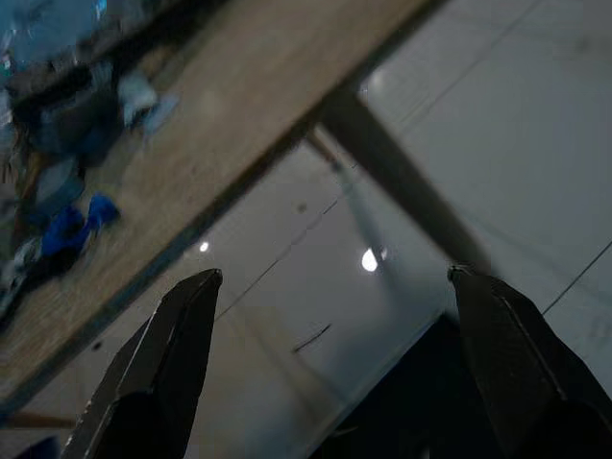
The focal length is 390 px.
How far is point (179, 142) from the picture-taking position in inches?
8.83

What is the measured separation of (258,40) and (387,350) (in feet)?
2.334

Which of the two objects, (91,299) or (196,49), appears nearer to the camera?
(91,299)

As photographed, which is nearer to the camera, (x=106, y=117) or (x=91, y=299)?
(x=91, y=299)

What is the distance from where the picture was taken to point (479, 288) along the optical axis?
9.1 cm

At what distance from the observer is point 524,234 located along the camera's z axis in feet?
2.672

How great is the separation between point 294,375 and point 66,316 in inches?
29.40

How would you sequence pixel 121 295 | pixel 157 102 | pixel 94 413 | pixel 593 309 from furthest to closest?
pixel 593 309 > pixel 157 102 > pixel 121 295 > pixel 94 413

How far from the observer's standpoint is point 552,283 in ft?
2.448

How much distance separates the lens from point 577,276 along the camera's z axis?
2.417ft

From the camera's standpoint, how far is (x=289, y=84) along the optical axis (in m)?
0.204

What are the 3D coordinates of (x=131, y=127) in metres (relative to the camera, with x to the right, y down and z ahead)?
(-0.117, -0.069, 0.259)

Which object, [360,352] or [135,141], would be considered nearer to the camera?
[135,141]

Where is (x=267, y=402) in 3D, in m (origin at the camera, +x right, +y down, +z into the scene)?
(-0.085, 0.383, 0.868)

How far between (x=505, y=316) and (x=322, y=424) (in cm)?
81.1

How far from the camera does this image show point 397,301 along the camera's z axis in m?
0.858

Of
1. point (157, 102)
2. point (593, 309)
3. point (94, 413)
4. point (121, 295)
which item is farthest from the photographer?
point (593, 309)

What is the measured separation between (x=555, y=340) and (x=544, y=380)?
0.035 ft

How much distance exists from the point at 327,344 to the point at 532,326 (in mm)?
839

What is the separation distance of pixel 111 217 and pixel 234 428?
0.793 metres

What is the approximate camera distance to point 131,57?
0.279 meters

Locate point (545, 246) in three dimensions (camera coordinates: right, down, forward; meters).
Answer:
(0.485, 0.034, 0.788)

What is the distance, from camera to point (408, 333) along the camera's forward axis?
812 millimetres
